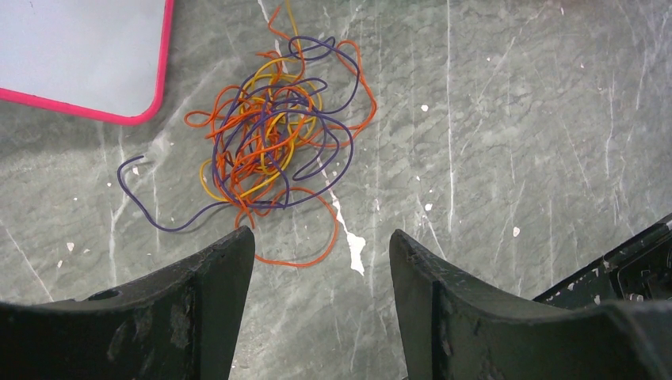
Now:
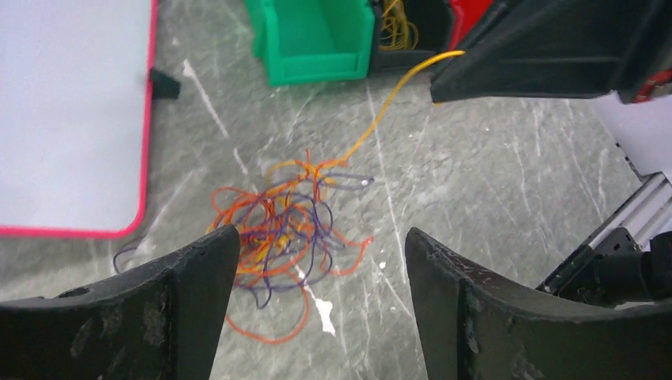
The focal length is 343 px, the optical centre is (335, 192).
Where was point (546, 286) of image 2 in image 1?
[605, 261]
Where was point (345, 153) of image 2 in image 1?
[408, 68]
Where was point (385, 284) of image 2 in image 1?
[428, 229]
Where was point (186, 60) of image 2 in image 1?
out of view
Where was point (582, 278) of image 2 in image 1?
[651, 259]
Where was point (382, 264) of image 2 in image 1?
[428, 206]
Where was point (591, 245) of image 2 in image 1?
[668, 224]
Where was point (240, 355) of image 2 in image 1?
[257, 279]
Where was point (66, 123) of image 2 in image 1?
out of view
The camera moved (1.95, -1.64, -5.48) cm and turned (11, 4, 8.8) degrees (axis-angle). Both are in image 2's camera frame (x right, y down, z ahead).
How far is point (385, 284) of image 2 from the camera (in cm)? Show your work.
Same point in image 1: (428, 229)
Lens distortion: small
With the camera's turn undone = (428, 229) rotated by (-11, -4, -8.8) degrees = (415, 283)
Disparity in x = 415 - 385 = 30 px
Pixels from centre = 415 - 335 = 80 px
Depth = (focal length × move right - pixels from centre × move ahead) / disparity = (343 × 1.95 - 80 × (-5.48)) / 30 = (668.85 - (-438.4)) / 30 = 1107.25 / 30 = 36.9 cm
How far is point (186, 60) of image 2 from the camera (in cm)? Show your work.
Same point in image 1: out of view, so can't triangulate
Depth ≈ 36.7 cm
